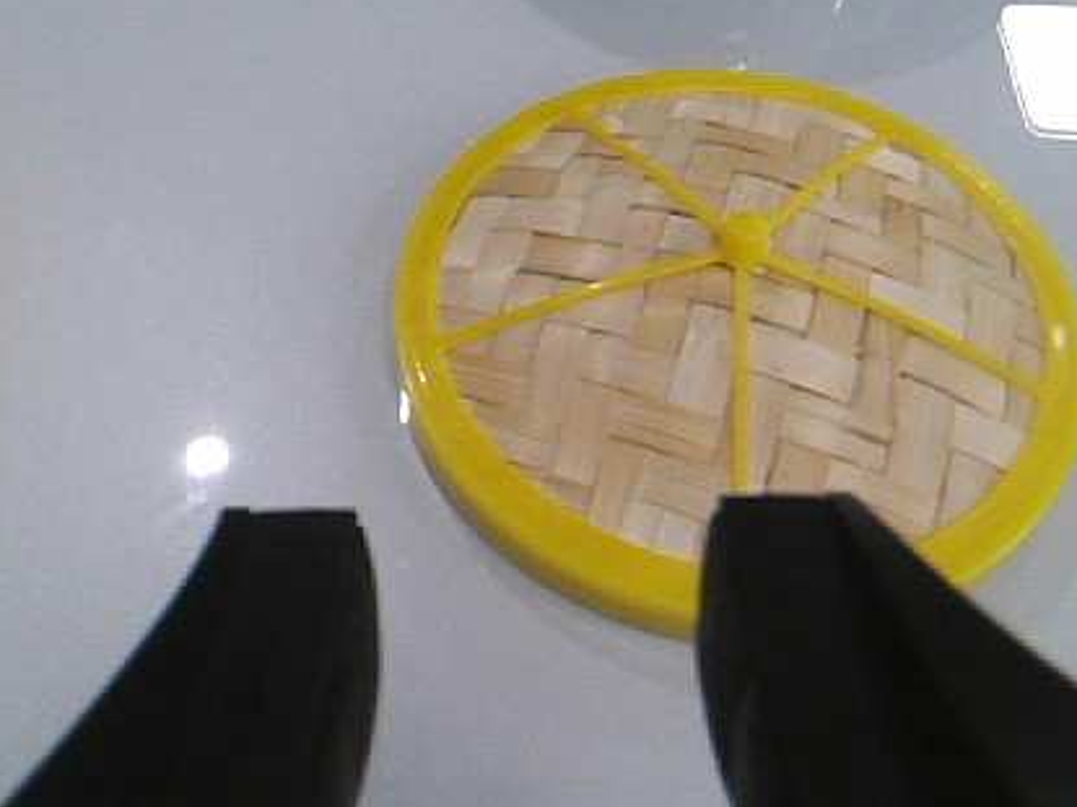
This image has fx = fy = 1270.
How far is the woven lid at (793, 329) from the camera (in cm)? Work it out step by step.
Actual size ≈ 21.5 cm
Opposite edges: (413, 399), (1067, 280)
Apparent size = √((1067 - 413)² + (399 - 280)²) = 665 px
Depth = focal length × actual size / apparent size = 1270 × 21.5 / 665 = 41.1 cm
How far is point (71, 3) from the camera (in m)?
0.531
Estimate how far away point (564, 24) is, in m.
0.527
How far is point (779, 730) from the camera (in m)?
0.083
